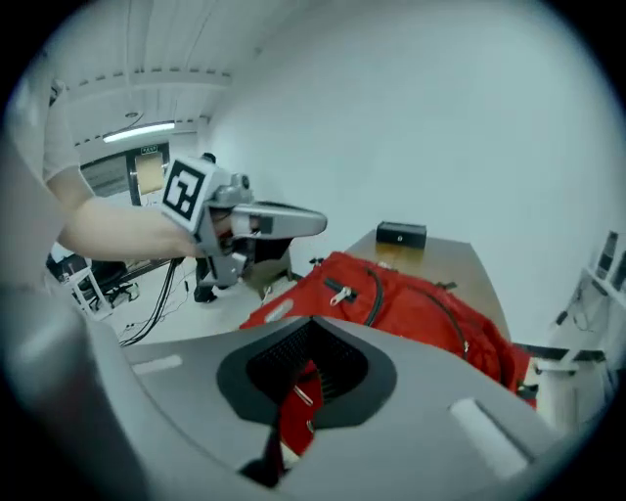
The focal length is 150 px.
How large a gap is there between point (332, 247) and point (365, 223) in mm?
361

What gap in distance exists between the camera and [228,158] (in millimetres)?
1925

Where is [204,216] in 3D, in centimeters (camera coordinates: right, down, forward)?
(-10.2, -2.8, 12.0)

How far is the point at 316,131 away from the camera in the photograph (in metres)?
0.948

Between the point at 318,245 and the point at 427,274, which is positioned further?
the point at 318,245

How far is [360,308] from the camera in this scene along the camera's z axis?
0.689 ft

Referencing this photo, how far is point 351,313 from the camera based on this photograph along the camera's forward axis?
0.207m

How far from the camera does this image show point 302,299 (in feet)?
0.824

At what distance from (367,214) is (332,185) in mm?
340

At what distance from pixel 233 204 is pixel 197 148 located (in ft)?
13.743

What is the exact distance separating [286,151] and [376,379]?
4.925ft

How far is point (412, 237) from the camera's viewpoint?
61.1 cm

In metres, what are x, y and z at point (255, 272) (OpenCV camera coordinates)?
(-0.550, 0.249, 1.354)

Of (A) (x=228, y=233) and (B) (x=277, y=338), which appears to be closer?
(B) (x=277, y=338)

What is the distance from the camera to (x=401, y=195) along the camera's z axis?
2.473ft

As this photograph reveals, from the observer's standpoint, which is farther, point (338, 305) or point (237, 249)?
point (338, 305)

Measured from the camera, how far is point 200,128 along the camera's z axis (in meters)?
2.237

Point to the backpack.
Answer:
(412,303)
